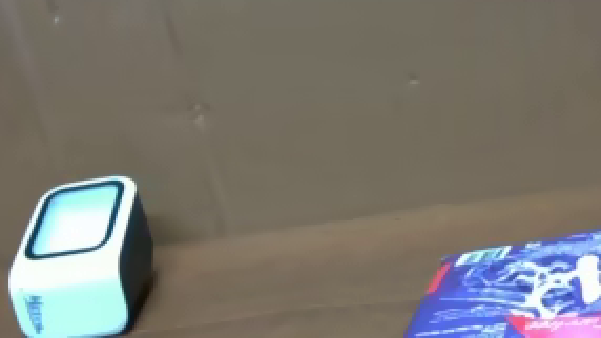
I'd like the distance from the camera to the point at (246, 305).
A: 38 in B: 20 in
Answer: B: 20 in
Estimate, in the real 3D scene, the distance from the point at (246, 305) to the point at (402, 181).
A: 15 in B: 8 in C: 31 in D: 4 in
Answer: B: 8 in
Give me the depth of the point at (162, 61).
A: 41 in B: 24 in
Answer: B: 24 in
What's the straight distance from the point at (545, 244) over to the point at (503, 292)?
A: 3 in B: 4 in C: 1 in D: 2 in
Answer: D: 2 in
